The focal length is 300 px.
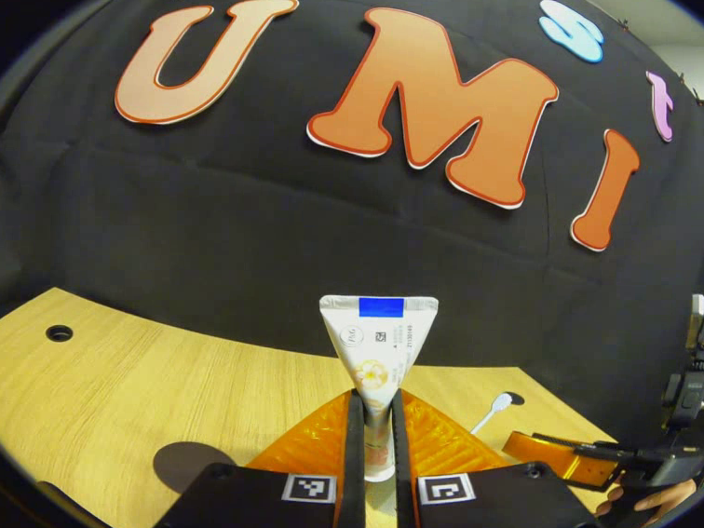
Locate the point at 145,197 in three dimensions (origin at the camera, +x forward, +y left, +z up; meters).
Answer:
(0.450, 0.390, 0.140)

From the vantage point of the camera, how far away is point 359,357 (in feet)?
0.393

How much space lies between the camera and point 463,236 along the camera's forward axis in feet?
1.866

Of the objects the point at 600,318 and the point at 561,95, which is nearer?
the point at 561,95

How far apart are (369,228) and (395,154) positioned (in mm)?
160

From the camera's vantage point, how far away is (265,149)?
458 millimetres

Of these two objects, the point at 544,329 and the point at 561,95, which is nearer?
the point at 561,95

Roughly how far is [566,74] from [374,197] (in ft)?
1.877

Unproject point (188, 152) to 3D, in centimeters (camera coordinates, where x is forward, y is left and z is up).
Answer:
(43.6, 29.3, 22.2)

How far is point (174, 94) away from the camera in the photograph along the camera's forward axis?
0.380 m

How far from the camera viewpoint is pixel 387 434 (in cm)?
11.9

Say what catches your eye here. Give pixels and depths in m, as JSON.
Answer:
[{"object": "toothpaste", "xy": [378, 356], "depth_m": 0.119}]

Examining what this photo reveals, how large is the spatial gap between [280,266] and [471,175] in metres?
0.413

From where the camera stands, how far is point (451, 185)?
52.5 cm

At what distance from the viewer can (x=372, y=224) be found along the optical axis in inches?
20.97

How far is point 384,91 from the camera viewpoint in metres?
0.434

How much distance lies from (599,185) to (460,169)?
46.7 cm
